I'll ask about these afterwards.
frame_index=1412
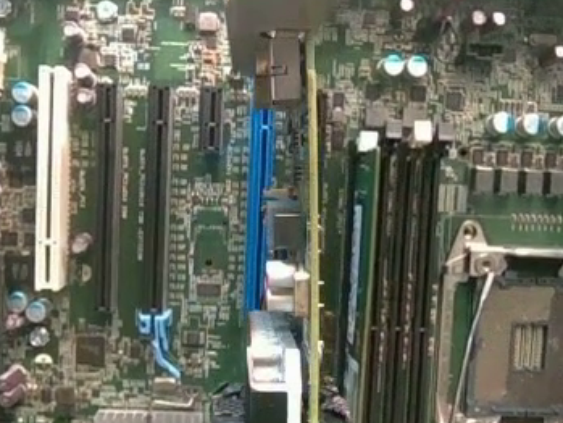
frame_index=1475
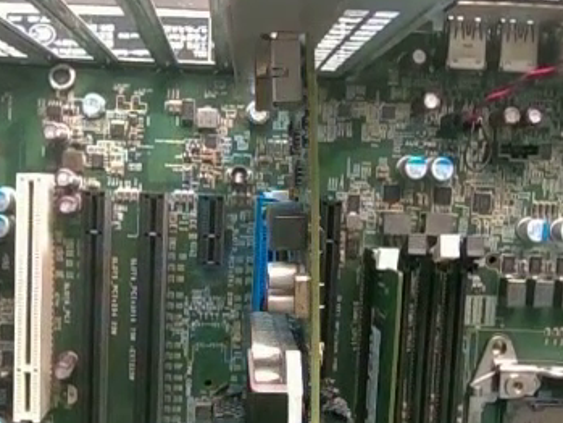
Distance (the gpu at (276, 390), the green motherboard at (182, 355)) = 0.11 m
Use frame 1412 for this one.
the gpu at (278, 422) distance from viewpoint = 0.13 m
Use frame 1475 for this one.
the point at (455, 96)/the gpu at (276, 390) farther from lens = The point at (455, 96)
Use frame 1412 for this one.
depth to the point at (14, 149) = 0.25 m
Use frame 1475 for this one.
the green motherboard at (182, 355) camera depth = 0.23 m
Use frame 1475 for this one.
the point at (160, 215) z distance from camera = 0.22 m
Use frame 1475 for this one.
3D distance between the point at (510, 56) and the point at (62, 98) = 0.15 m
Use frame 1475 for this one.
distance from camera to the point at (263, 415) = 0.13 m
